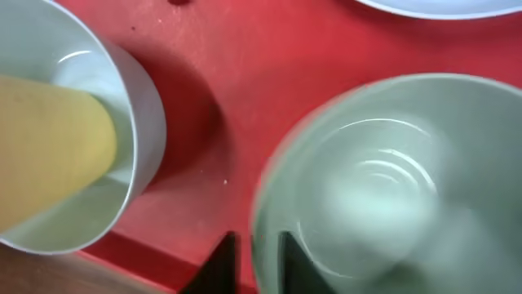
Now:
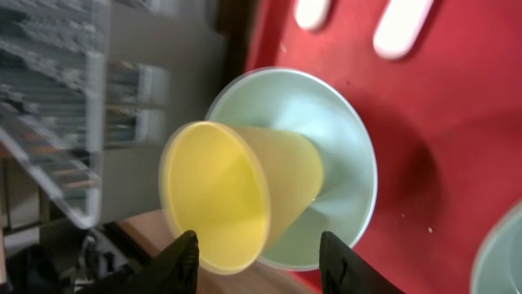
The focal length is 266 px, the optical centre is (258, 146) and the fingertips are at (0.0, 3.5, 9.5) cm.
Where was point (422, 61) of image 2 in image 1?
[206, 3]
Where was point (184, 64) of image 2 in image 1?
out of view
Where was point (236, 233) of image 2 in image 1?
out of view
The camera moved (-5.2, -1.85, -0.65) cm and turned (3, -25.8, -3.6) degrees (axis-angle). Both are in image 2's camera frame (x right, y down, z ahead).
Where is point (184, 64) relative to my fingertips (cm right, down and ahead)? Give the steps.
Same point in image 1: out of view, so can't triangulate
Depth ~ 20.6 cm
Right of the camera = (x - centre x) * depth / focal length = (184 - 258) * 20.6 / 266 = -5.7 cm
Down from the camera = (y - centre y) * depth / focal length = (64 - 146) * 20.6 / 266 = -6.4 cm
From the fingertips = (right, down, depth) - fingertips = (-5.7, -6.4, 20.6) - (0.0, 3.5, 9.5) = (-5.7, -9.9, 11.1) cm
If I closed now, would that point be between the fingertips? no
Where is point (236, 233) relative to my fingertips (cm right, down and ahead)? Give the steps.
Same point in image 1: out of view, so can't triangulate
Depth ~ 15.3 cm
Right of the camera = (x - centre x) * depth / focal length = (236 - 258) * 15.3 / 266 = -1.3 cm
Down from the camera = (y - centre y) * depth / focal length = (233 - 146) * 15.3 / 266 = 5.0 cm
From the fingertips = (right, down, depth) - fingertips = (-1.3, 5.0, 15.3) - (0.0, 3.5, 9.5) = (-1.3, 1.5, 5.8) cm
If I closed now, would that point be between the fingertips? no
